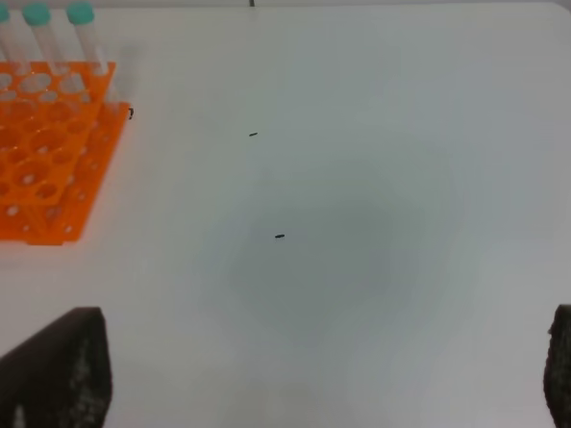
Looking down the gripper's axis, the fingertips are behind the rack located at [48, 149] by 36 centimeters.
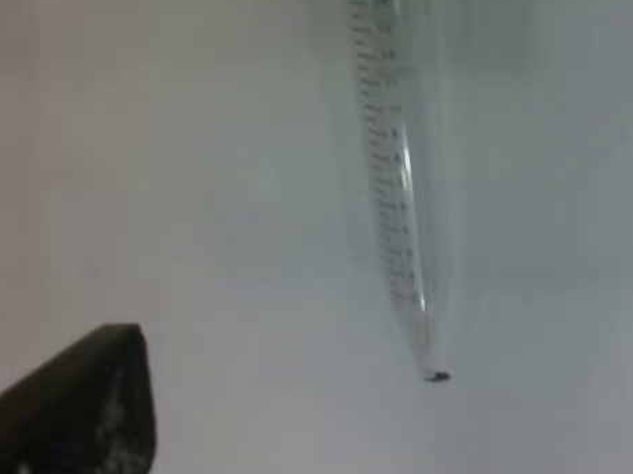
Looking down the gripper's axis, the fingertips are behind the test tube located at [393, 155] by 11 centimeters.
